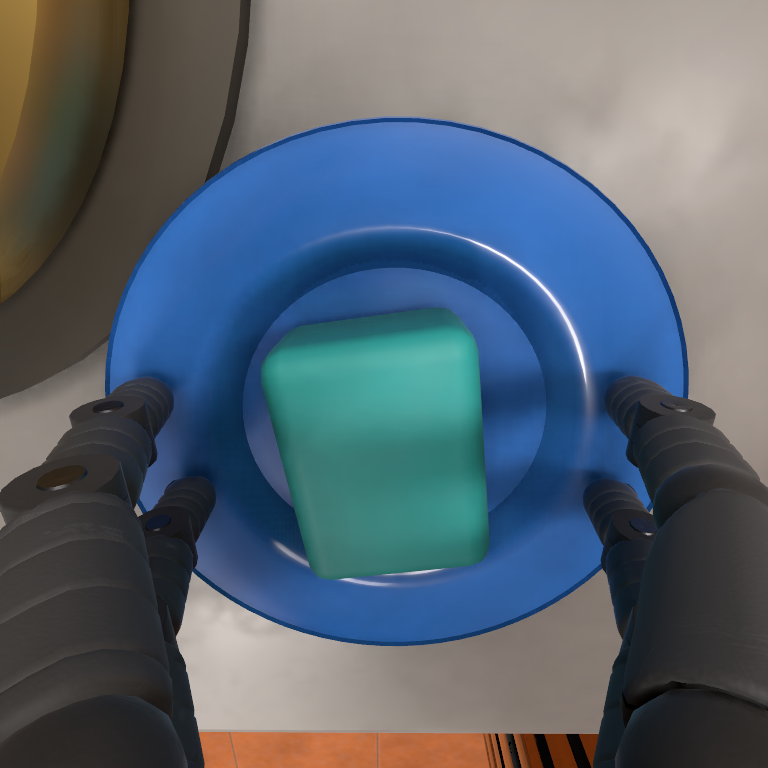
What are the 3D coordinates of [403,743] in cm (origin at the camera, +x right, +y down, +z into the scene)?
(8.0, 147.6, 168.9)

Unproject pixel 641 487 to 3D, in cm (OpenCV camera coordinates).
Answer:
(9.1, 3.6, 14.5)

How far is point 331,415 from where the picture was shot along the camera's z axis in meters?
0.109

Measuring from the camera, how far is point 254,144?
0.126m

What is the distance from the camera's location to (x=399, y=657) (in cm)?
20.7

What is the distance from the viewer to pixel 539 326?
0.135 m

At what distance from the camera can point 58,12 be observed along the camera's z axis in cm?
8.8

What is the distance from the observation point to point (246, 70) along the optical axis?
119 millimetres

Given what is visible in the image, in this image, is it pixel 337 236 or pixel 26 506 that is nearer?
pixel 26 506

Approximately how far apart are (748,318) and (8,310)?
0.252 meters

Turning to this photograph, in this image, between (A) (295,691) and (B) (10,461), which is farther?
(A) (295,691)

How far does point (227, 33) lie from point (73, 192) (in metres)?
0.060

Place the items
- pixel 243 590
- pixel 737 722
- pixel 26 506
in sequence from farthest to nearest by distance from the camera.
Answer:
pixel 243 590, pixel 26 506, pixel 737 722

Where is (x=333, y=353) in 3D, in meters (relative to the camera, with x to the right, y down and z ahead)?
(-0.013, -0.008, 0.106)

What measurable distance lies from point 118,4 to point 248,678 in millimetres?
270

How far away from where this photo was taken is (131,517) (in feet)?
0.228

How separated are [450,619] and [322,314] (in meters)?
0.133

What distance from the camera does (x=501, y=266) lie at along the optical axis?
123 mm

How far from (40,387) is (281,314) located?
0.100 meters

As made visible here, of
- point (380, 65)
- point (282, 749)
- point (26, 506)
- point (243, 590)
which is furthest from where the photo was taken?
point (282, 749)

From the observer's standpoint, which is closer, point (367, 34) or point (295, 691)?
point (367, 34)

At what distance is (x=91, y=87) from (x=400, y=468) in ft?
0.406

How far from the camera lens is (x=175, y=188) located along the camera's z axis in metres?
0.123
